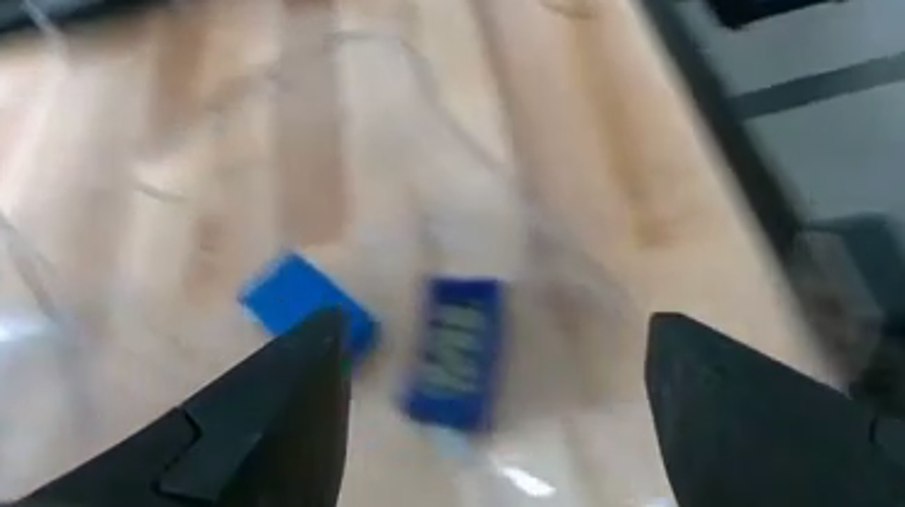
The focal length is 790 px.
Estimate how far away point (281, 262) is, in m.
0.41
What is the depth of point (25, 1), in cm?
65.1
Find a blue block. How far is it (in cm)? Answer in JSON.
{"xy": [454, 383], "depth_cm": 31.5}
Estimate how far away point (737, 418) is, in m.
0.08
